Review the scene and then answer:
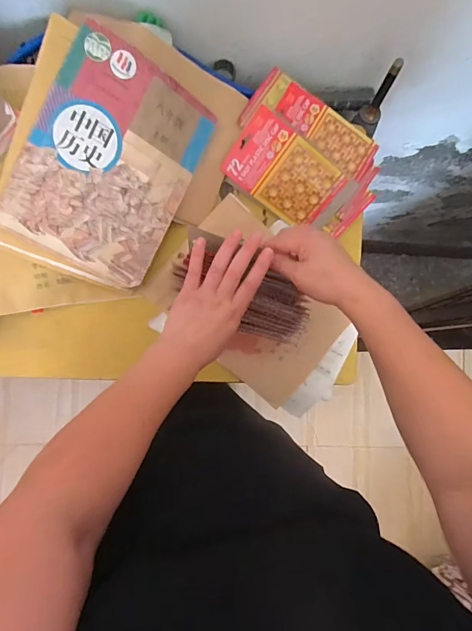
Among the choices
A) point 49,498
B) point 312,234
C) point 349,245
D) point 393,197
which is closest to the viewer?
point 49,498

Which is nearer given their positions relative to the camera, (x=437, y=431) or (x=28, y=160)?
(x=437, y=431)

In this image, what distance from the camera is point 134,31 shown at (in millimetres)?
464

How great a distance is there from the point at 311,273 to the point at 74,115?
33.3cm

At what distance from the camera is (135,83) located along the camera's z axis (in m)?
0.470

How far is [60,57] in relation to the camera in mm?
450

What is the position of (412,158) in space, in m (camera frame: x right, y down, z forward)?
(0.379, -0.336, 0.853)

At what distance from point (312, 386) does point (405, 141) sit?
53.6 cm

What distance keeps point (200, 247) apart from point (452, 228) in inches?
42.40

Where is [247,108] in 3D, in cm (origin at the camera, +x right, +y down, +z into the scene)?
(1.6, -28.6, 54.9)

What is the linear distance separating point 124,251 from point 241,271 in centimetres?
17.2

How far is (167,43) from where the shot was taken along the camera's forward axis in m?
0.491

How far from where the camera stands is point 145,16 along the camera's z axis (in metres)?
0.492

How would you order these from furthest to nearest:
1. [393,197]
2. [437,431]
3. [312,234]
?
[393,197] → [312,234] → [437,431]

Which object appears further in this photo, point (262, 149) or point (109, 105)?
point (262, 149)

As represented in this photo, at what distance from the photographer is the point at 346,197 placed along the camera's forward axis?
0.563m

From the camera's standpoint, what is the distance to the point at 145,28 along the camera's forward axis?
0.470 metres

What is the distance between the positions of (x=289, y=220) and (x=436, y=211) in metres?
0.754

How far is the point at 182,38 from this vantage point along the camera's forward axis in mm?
534

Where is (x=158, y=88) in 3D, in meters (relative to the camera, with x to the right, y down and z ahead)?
(-0.094, -0.274, 0.479)

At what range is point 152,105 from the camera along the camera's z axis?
480 mm

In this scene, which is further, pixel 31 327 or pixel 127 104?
pixel 31 327

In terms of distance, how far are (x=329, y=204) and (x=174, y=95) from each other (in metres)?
0.250
